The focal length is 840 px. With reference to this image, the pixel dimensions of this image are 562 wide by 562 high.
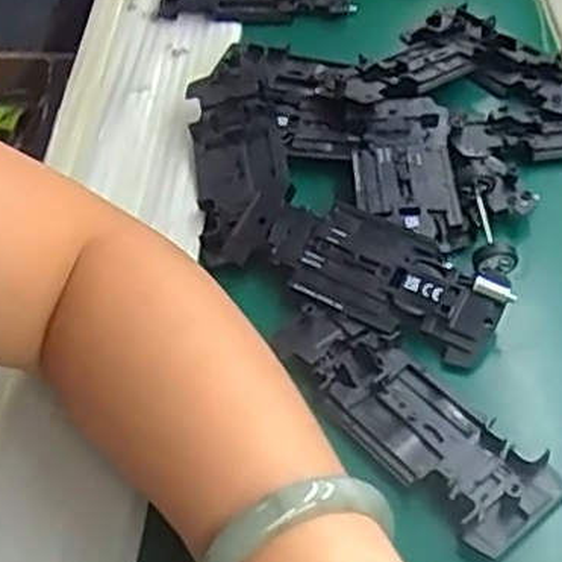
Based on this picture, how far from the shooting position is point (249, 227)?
397 mm

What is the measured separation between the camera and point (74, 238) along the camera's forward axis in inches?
12.35

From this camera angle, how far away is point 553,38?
1.668 ft

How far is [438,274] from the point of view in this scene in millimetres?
364

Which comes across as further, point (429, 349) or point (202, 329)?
point (429, 349)

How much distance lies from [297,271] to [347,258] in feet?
0.077

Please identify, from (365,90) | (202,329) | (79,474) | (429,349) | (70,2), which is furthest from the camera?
(70,2)

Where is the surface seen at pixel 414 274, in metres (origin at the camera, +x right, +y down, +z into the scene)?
(0.058, -0.003, 0.366)

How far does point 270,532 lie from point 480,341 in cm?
15.7

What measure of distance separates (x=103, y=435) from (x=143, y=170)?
0.183 metres

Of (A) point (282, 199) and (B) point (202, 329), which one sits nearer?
(B) point (202, 329)

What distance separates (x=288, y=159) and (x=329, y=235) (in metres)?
0.070

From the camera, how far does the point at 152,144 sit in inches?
18.17

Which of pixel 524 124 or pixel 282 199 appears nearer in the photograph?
pixel 282 199

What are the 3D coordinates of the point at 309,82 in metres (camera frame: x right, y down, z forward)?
(0.017, -0.116, 0.487)

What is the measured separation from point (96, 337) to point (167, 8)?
32.0cm

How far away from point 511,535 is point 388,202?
0.524ft

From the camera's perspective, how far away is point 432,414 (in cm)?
34.1

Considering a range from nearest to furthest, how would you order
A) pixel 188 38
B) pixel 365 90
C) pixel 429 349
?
pixel 429 349 < pixel 365 90 < pixel 188 38

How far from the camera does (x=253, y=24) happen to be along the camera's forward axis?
21.24 inches

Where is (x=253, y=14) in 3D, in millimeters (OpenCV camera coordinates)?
(-18, -174, 542)

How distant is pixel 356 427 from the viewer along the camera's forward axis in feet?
1.114

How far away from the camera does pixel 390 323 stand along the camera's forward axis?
0.363m
